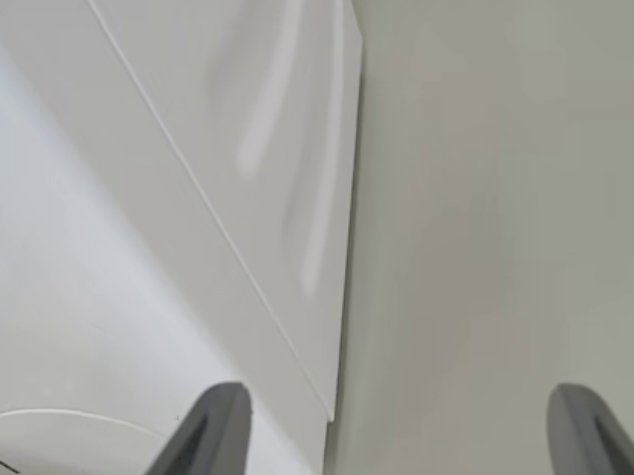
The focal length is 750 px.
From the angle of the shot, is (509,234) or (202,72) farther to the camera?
(509,234)

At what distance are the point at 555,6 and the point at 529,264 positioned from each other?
0.852 feet

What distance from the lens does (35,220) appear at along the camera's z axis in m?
0.236

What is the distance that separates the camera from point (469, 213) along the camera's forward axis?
0.487 metres

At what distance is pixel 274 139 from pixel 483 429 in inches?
7.29

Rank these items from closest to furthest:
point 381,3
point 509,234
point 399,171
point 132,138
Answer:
point 132,138, point 509,234, point 399,171, point 381,3

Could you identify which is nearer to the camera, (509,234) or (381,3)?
(509,234)

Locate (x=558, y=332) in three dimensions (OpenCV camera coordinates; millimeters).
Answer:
(136, 53, 409)

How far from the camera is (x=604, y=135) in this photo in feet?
1.616

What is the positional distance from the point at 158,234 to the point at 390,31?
44.5 centimetres

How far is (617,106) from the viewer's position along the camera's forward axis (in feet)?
1.658

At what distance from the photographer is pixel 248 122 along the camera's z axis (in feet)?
1.136

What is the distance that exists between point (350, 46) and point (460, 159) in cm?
12.7

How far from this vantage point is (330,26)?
52.3 cm

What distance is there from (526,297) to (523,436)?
89mm

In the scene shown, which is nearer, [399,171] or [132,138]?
[132,138]

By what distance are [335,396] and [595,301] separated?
15.8 centimetres

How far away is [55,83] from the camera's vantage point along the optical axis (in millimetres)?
212

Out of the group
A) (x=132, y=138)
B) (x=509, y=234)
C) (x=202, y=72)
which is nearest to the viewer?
(x=132, y=138)

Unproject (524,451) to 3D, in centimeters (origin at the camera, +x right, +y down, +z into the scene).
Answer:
(10.7, 11.0, 37.2)

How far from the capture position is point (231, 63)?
1.108 ft

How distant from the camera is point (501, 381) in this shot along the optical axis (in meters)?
0.402

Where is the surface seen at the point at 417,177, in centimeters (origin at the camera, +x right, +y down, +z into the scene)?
(7.2, -4.1, 52.5)
